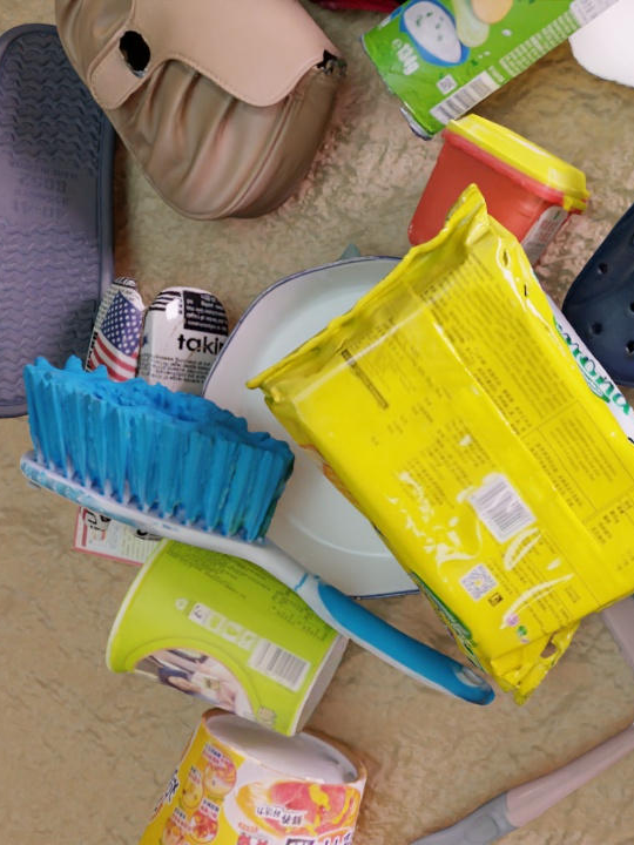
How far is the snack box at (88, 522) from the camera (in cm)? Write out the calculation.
Opposite edges: (120, 350), (104, 558)
Real size ~ 14.1 cm
Apparent size = sqrt((120 - 104)**2 + (558 - 350)**2) = 209 px
Focal length ~ 1080 px
Depth = focal length * real size / apparent size = 1080 * 14.1 / 209 = 72.9 cm
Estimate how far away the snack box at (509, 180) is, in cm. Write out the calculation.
Opposite edges: (438, 155), (585, 208)
Real size ~ 8.9 cm
Apparent size = sqrt((585 - 438)**2 + (208 - 155)**2) = 156 px
Depth = focal length * real size / apparent size = 1080 * 8.9 / 156 = 61.6 cm
